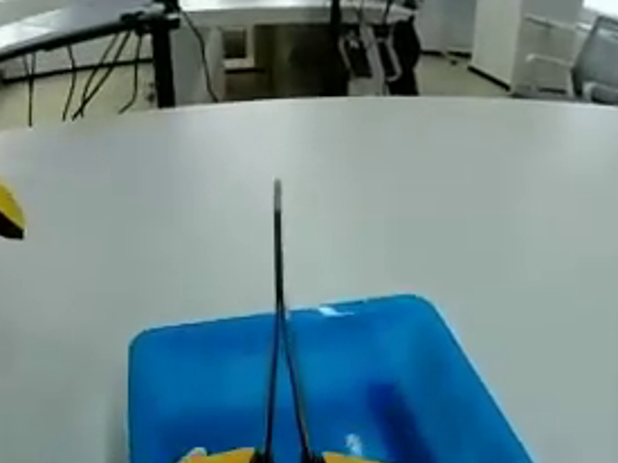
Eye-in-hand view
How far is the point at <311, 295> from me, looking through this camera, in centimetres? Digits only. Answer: 27.2
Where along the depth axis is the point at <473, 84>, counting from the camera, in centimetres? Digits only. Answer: 366.6
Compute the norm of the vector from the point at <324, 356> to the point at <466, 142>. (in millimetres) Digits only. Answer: 380
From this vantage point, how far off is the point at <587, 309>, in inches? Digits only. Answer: 10.4
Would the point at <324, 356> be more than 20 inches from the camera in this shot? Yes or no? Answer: No
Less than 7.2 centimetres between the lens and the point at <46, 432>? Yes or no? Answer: No
